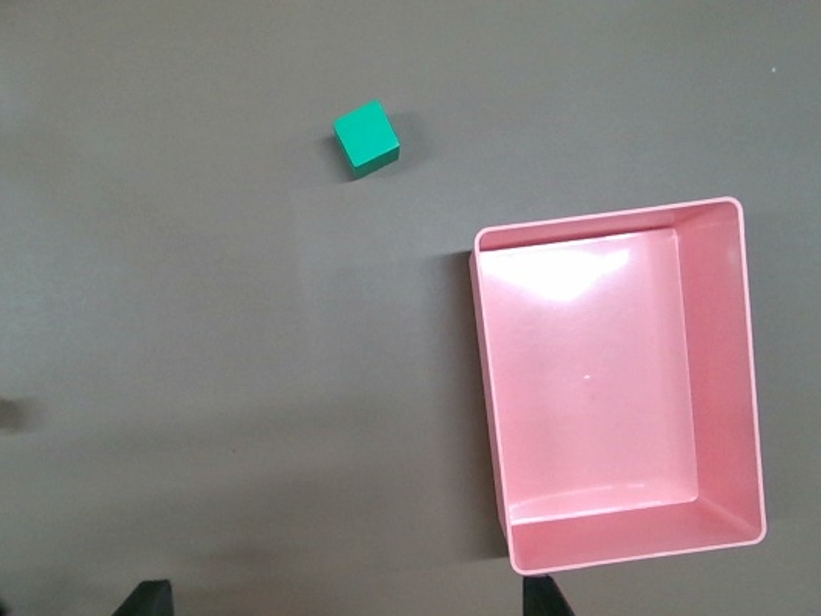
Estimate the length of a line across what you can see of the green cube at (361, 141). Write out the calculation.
Physical size: about 5.0 cm
Opposite edges: (344, 150), (391, 127)
Size in pixels = sqrt((391 - 344)^2 + (150 - 127)^2) = 52 px
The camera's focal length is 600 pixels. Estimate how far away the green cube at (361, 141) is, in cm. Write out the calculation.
Distance = focal length * physical size / size in pixels = 600 * 5.0 / 52 = 57.7 cm
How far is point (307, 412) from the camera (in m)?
0.641
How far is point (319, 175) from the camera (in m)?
0.620
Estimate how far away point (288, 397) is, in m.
0.640
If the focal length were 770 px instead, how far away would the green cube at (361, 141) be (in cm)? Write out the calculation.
Distance = focal length * physical size / size in pixels = 770 * 5.0 / 52 = 74.0 cm
